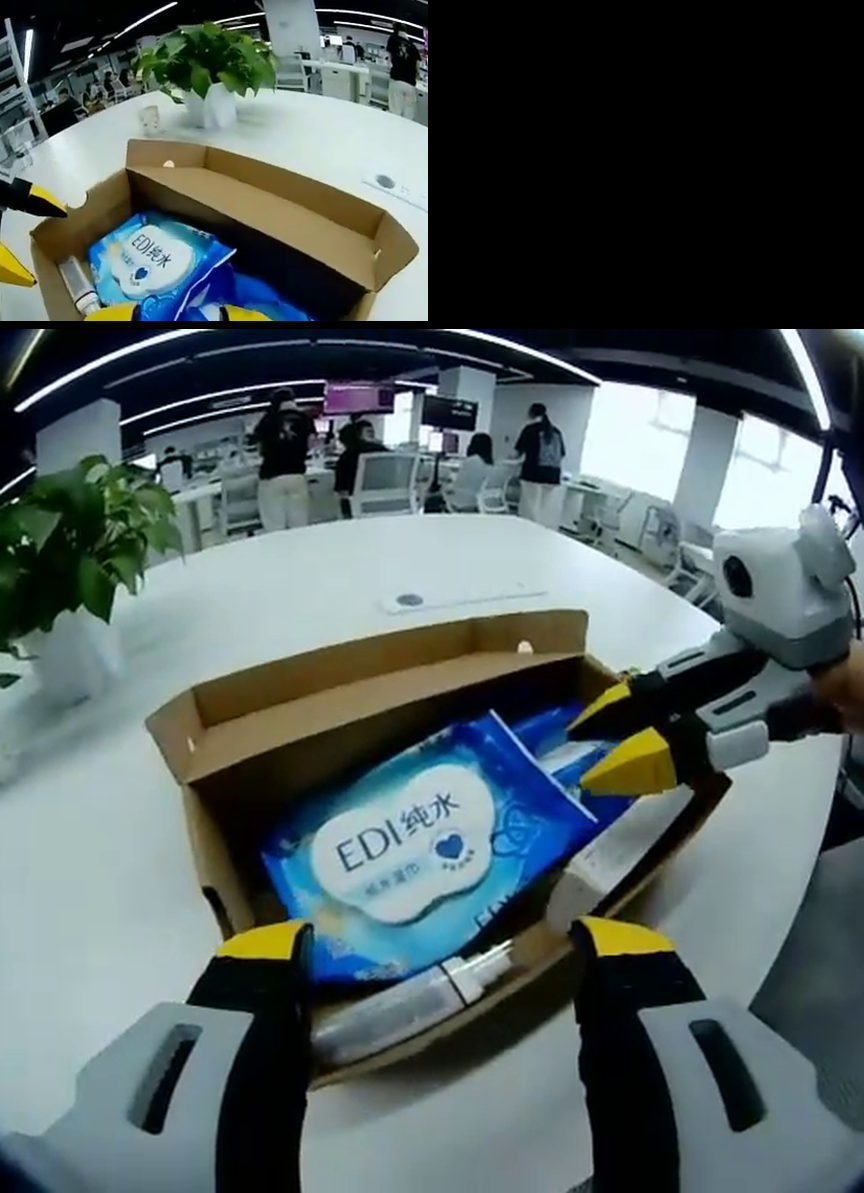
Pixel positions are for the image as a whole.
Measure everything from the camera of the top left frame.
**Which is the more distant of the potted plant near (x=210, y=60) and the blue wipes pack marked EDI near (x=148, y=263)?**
The potted plant

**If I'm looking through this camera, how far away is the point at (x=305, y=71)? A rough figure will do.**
2830 millimetres

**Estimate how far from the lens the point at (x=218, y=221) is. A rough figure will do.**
176 millimetres

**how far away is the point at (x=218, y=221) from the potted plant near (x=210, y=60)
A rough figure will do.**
424 millimetres

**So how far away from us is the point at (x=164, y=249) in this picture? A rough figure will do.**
190 millimetres

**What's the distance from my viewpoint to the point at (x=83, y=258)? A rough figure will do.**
232 millimetres

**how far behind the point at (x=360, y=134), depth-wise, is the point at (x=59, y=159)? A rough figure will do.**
189 millimetres

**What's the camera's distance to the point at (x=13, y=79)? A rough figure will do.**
2354 millimetres

